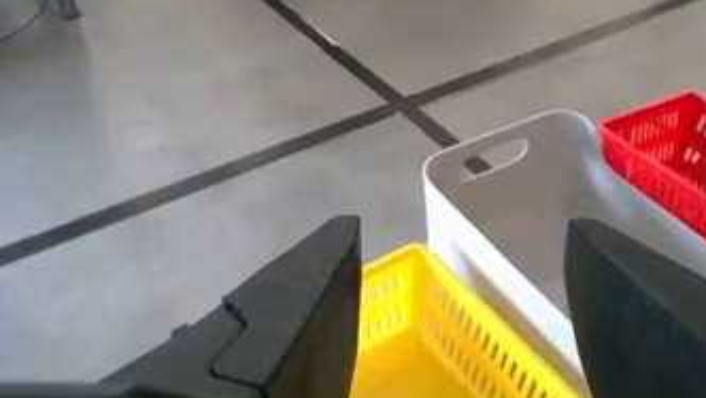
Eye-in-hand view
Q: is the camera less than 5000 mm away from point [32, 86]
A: yes
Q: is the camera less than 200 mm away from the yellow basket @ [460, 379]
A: no
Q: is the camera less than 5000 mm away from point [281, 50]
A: yes
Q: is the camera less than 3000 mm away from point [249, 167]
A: yes
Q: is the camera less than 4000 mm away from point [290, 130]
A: yes
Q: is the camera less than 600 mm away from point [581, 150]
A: yes
